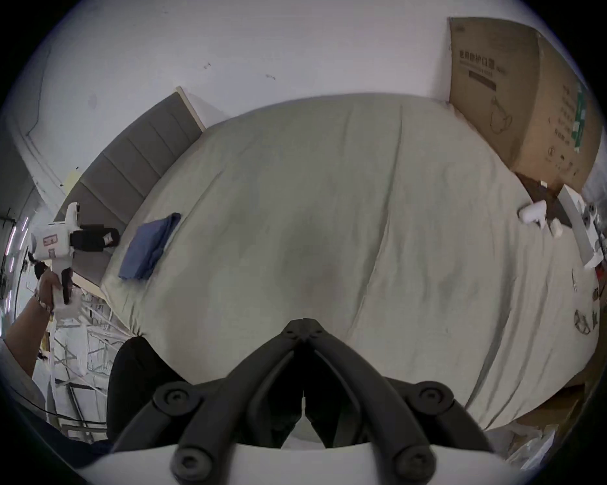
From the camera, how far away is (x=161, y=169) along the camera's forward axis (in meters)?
0.769

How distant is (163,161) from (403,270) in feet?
3.862

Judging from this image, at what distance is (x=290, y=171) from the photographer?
436 mm

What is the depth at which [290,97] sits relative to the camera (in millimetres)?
816

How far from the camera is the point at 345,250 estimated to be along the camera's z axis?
290mm

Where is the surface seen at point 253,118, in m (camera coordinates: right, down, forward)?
(-0.253, -0.641, 0.790)

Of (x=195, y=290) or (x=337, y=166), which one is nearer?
(x=195, y=290)

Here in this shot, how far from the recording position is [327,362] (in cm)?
6.7

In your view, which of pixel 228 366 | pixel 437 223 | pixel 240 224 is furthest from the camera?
pixel 240 224

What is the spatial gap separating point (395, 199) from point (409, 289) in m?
0.174

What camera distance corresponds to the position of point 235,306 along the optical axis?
282 mm

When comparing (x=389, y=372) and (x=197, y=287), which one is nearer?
(x=389, y=372)

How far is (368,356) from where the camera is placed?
0.203m

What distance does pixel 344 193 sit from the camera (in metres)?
0.353

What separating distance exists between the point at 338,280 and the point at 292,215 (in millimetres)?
160

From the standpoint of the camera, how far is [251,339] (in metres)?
0.248

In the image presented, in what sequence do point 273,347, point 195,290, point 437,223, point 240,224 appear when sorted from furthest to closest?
1. point 240,224
2. point 195,290
3. point 437,223
4. point 273,347

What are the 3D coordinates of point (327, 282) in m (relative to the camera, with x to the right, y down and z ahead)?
(0.036, 0.059, 0.271)

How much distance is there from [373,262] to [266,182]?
31.5 centimetres

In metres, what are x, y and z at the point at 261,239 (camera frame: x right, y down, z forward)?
(-0.078, -0.006, 0.342)

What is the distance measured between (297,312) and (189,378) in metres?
0.239

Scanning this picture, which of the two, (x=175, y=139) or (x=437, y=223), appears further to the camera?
(x=175, y=139)

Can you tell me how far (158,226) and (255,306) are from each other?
406mm
